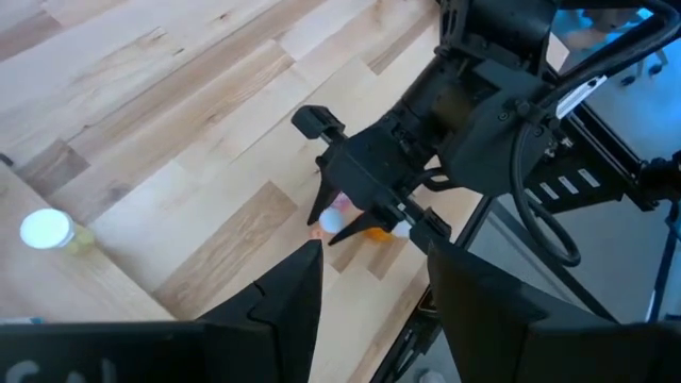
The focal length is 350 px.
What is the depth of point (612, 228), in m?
1.833
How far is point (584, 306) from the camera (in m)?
1.596
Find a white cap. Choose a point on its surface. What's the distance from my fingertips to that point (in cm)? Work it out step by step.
Where the fingertips would meet: pixel (376, 255), depth ≈ 11.0 cm
White cap: pixel (48, 228), depth ≈ 22.3 cm
Ahead = object depth - fingertip depth = 22.3 - 11.0 = 11.3 cm
Right of the fingertips ≈ -20.3 cm
Down from the fingertips ≈ 0.3 cm
Straight-line distance = sqrt(ahead^2 + right^2 + down^2) = sqrt(11.3^2 + (-20.3)^2 + 0.3^2) = 23.2 cm
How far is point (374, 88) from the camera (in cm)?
48.8
